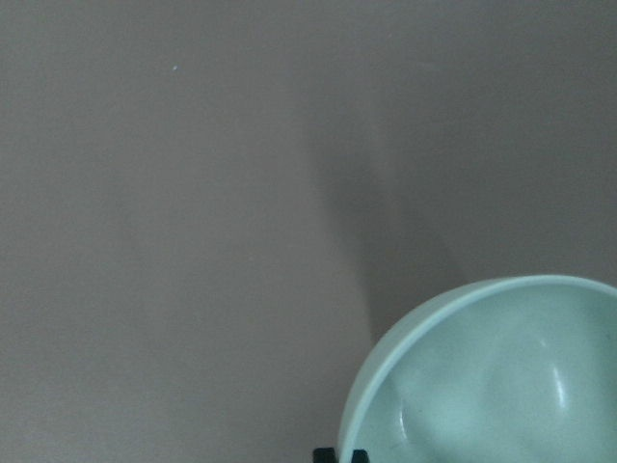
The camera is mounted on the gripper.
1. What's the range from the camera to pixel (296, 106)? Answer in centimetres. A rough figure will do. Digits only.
20
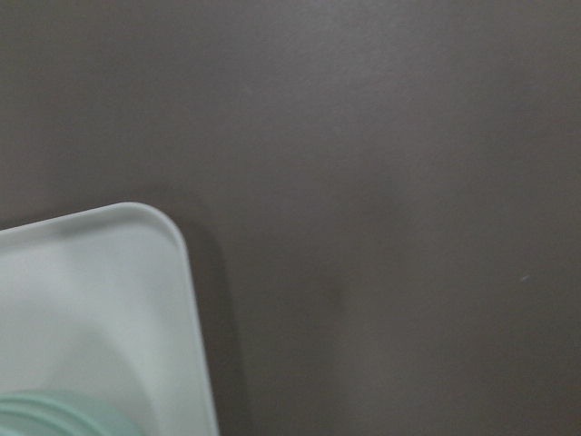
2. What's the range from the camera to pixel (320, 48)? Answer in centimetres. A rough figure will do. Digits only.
25
